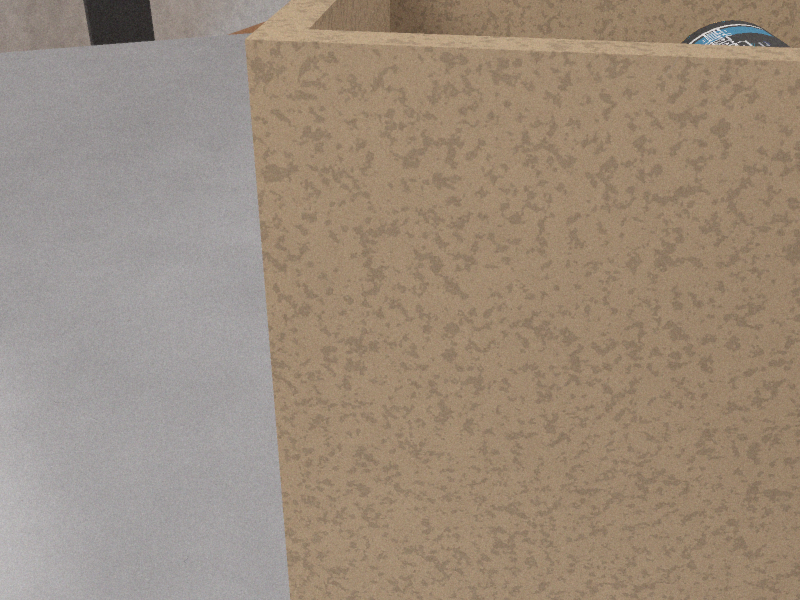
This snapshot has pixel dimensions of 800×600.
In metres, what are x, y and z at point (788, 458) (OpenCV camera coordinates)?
(0.123, 0.050, 0.268)

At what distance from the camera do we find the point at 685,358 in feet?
0.83

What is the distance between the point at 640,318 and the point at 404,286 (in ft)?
0.23

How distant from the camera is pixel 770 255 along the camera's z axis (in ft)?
0.77

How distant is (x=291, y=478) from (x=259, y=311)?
0.796 ft

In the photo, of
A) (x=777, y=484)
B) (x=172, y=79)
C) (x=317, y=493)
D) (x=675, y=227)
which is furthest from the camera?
(x=172, y=79)

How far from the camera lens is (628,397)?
0.26m

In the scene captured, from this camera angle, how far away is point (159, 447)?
41.7 cm

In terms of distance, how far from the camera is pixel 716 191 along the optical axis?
0.23 metres

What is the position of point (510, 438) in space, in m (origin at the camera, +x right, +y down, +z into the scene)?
(0.036, 0.045, 0.278)

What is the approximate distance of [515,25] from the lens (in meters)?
0.39

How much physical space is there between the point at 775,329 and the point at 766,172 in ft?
0.16

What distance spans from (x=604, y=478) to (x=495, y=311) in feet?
0.24

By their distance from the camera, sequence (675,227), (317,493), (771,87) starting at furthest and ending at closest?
1. (317,493)
2. (675,227)
3. (771,87)

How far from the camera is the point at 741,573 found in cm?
29.5

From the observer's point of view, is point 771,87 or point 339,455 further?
point 339,455

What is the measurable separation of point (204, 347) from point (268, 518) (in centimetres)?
14.7

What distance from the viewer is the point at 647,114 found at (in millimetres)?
219

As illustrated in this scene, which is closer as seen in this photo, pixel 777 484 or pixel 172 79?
pixel 777 484

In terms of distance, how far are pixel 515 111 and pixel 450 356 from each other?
80 mm

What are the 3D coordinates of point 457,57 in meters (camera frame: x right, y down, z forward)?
(0.015, -0.062, 0.218)

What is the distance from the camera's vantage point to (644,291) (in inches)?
9.64

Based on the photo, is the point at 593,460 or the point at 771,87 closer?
the point at 771,87
